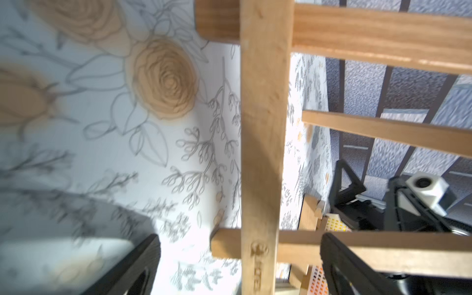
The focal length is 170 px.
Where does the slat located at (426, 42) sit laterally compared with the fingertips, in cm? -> Right: 8.6 centimeters.
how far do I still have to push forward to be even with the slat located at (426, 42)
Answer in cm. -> About 2.5 centimeters.
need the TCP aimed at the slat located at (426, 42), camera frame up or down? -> Up.
